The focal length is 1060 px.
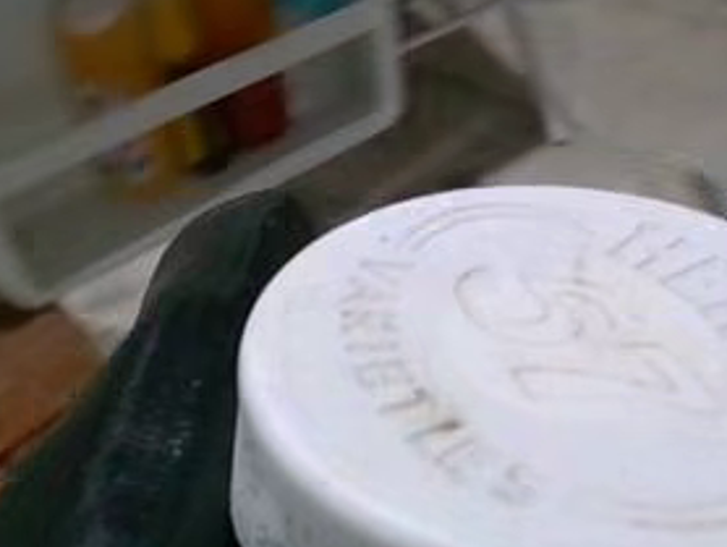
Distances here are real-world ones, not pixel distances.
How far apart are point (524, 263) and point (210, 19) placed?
2.598 ft

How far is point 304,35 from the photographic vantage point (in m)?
0.840

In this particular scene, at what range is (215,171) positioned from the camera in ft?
2.930

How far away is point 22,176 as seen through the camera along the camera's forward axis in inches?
29.90

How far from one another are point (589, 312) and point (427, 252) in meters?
0.011

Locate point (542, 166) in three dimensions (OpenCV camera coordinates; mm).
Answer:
(219, -132, 1273)

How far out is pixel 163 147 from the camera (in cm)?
85.1

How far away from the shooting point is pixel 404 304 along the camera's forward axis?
0.212ft

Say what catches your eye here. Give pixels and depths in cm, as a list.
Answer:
- white-capped bottle [584,467]: 5.6 cm

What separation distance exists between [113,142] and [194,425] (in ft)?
2.476

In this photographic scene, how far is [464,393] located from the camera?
5.9 cm

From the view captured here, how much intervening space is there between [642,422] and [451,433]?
0.011 m

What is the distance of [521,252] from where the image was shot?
2.69 inches

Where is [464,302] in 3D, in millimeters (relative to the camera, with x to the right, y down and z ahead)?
(6, 2, 65)

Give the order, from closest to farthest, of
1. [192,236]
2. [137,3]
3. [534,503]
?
[534,503], [192,236], [137,3]

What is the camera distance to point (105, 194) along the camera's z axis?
33.53 inches

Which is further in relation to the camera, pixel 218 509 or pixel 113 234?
pixel 113 234
